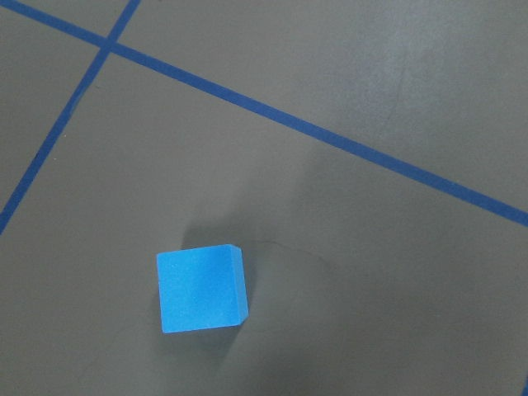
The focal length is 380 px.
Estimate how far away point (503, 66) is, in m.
0.299
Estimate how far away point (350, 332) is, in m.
0.270
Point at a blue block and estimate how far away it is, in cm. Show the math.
Position in the image: (202, 285)
Opposite edges: (197, 248), (206, 327)
Apparent size = √((206 − 197)² + (327 − 248)²) = 80 px
True size ≈ 4.7 cm
Depth = focal length × true size ÷ apparent size = 380 × 4.7 ÷ 80 = 22.3 cm
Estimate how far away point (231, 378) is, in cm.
26.9
